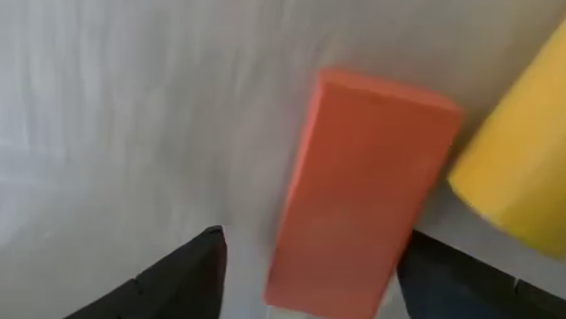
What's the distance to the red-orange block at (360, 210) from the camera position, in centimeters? 8.8
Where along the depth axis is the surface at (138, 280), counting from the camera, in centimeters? 7.3
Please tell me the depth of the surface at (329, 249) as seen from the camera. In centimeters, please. 9.3
